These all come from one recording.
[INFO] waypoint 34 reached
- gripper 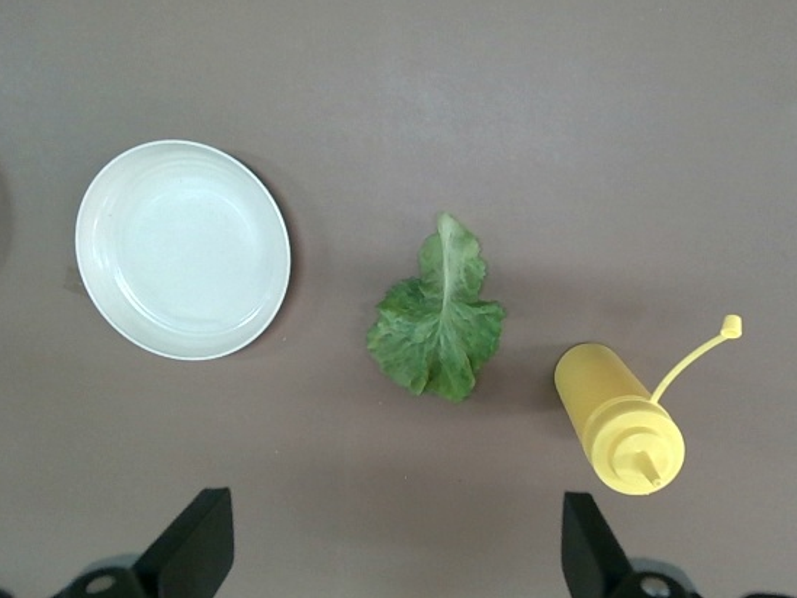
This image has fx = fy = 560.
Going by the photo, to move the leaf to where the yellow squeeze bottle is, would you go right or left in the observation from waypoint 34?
right
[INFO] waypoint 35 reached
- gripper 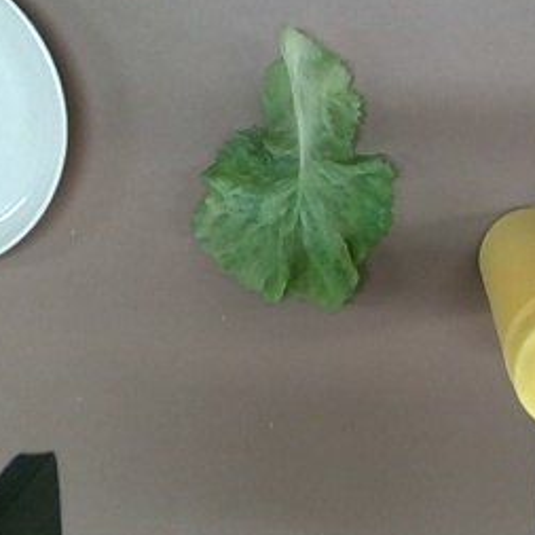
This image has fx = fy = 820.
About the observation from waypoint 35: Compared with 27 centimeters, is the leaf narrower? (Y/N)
Y
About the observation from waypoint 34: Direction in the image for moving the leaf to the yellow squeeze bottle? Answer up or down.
down
